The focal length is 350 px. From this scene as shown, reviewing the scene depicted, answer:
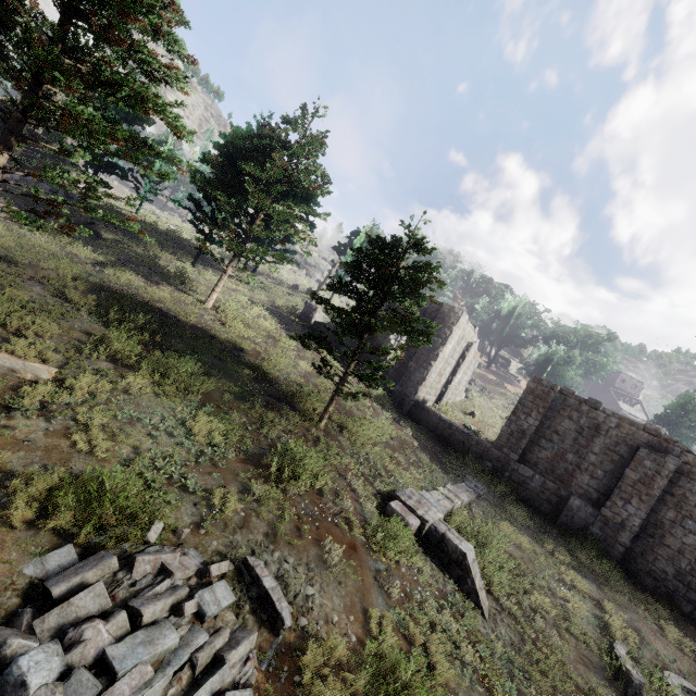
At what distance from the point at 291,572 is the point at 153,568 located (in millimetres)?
2454

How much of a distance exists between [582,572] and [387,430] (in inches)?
349

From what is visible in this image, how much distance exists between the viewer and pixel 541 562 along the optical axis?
12469 mm

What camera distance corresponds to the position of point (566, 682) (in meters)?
8.09

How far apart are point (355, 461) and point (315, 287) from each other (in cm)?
3972

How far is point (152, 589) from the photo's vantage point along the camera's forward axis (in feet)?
15.7

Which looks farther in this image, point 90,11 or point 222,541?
point 90,11

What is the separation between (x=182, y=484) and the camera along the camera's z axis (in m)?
7.15

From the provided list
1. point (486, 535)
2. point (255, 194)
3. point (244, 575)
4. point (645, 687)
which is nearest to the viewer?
point (244, 575)

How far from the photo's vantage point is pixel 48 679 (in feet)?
11.6

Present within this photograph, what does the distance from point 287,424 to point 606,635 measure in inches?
451

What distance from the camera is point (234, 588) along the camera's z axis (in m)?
5.74

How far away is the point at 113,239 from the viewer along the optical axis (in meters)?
21.9

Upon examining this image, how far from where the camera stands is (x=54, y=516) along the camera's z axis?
5.07 meters

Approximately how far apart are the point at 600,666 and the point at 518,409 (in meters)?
10.4

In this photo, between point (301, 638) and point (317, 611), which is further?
point (317, 611)

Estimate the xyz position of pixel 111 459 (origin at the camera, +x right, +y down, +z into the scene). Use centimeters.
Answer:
(-455, 215, 670)

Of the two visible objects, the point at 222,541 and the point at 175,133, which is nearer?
the point at 222,541

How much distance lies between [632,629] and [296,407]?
1308 cm

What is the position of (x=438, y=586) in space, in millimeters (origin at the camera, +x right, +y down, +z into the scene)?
(2228, 5857, 8539)

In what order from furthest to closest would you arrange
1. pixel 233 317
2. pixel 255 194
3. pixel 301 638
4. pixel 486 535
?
pixel 233 317
pixel 255 194
pixel 486 535
pixel 301 638

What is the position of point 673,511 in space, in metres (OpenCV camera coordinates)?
(13.32, 6.69, 14.23)

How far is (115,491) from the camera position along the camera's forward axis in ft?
18.7
